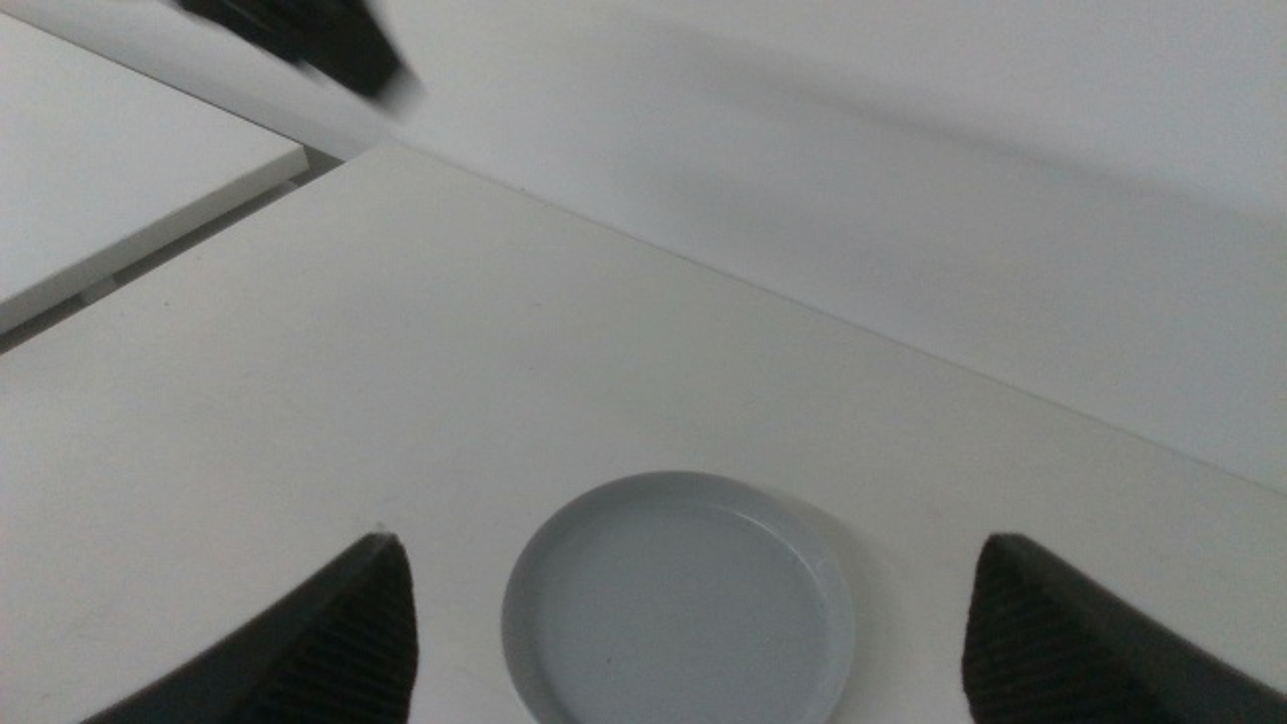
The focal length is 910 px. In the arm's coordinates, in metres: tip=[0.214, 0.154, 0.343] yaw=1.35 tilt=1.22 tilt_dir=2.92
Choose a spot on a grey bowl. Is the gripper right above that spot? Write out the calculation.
Grey bowl: pixel (680, 616)
Spot straight below the gripper: below the image
Offset right in the image ≈ 0.013 m
Offset up in the image ≈ 0.223 m
Image right, in the arm's axes = (cos(yaw), sin(yaw)) = (cos(1.35), sin(1.35)) = (0.219, 0.976)
Image up, in the arm's axes = (-sin(yaw), cos(yaw)) = (-0.976, 0.219)
Move = offset right · image right + offset up · image up = 0.013 · (0.219, 0.976) + 0.223 · (-0.976, 0.219) = (-0.215, 0.062) m
Goal = tip + move = (0.214, 0.154) + (-0.215, 0.062) = (-0.001, 0.216) m
Length of the move = √((-0.215)² + 0.062²) = 0.224 m
Lined up (within 0.02 m)? 0.224 ≥ 0.02, so no
